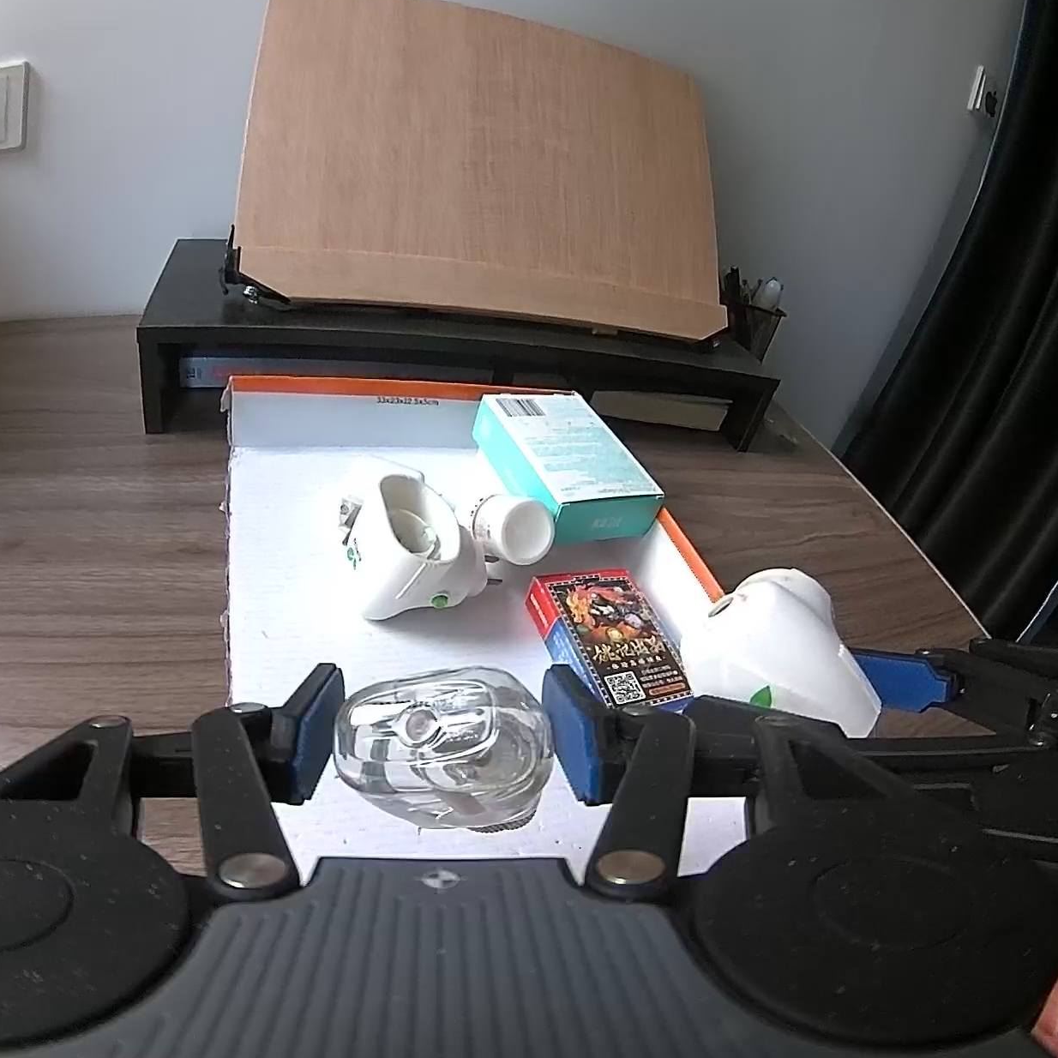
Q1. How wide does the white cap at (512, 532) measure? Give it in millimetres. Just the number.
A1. 41

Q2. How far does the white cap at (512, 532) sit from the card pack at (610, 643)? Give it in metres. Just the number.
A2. 0.071

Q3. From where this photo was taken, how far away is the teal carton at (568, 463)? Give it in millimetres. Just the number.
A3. 333

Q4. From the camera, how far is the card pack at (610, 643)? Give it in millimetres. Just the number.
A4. 292

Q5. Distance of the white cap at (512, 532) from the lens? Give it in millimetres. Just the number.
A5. 304

